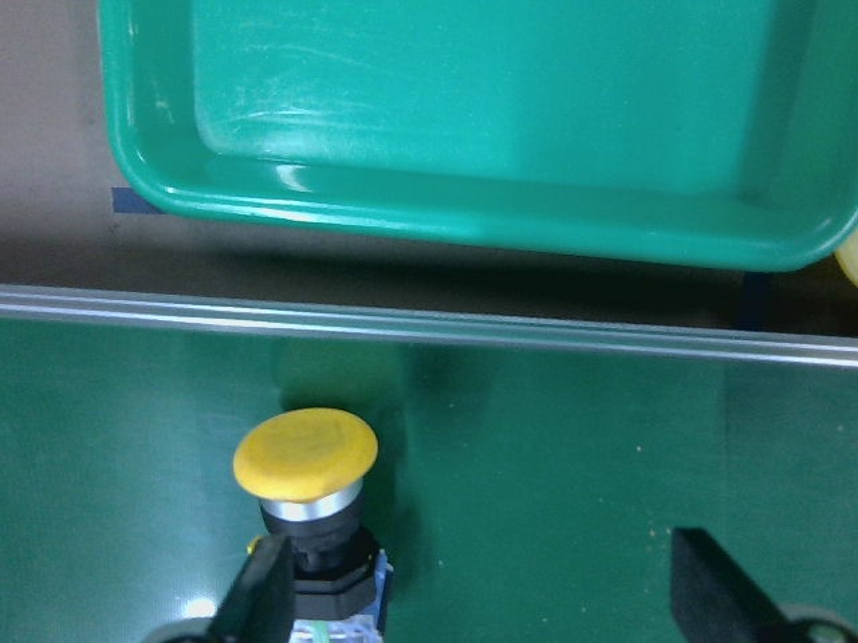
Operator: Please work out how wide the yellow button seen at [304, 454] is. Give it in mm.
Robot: roughly 39 mm
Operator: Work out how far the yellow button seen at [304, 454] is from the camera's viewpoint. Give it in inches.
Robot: roughly 6.7 in
